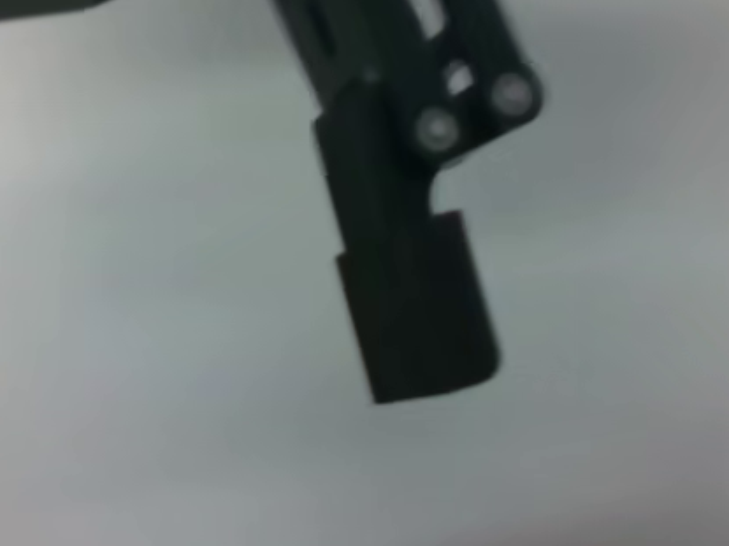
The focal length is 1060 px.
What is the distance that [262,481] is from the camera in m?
0.226

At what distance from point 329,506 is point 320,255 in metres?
0.058

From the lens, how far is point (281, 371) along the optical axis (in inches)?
9.29

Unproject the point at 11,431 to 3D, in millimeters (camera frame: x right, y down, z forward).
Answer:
(-76, 34, 228)

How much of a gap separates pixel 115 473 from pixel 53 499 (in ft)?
0.045

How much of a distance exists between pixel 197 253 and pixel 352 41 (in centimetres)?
12.8

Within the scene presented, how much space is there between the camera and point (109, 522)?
22.2 cm

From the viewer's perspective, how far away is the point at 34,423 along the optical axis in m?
0.229

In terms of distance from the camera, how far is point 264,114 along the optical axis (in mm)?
262

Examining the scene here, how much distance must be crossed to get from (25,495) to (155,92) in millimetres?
102

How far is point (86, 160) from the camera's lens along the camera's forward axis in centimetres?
25.5

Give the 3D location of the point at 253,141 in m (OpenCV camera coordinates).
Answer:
(-0.027, -0.032, 0.259)

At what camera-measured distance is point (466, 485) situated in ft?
0.746

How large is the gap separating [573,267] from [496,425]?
42 millimetres

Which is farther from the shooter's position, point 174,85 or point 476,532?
point 174,85

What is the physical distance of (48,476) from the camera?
0.225m

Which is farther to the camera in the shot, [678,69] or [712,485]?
[678,69]

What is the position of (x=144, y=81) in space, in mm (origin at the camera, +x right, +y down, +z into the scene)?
(-55, -48, 264)

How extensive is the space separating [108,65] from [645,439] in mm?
156

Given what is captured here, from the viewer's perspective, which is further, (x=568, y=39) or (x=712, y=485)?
(x=568, y=39)

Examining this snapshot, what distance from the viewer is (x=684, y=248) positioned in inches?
9.88
